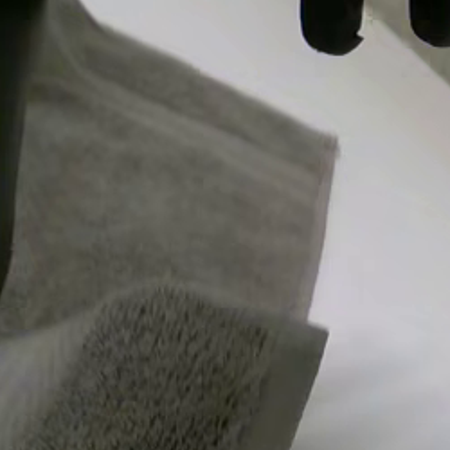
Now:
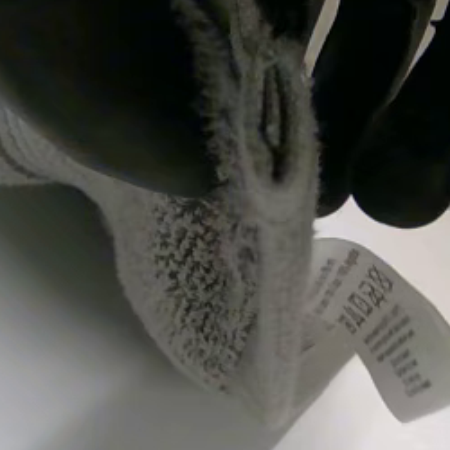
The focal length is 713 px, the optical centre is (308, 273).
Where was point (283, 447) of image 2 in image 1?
out of view
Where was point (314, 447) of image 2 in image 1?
out of view
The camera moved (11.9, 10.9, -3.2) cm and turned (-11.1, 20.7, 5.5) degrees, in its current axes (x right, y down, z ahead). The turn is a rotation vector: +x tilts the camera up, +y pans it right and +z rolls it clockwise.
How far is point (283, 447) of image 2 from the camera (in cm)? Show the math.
Match in image 1: out of view, so can't triangulate
Estimated depth ≈ 33.9 cm
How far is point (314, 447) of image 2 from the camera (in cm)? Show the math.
Match in image 1: out of view, so can't triangulate
Estimated depth ≈ 35.1 cm
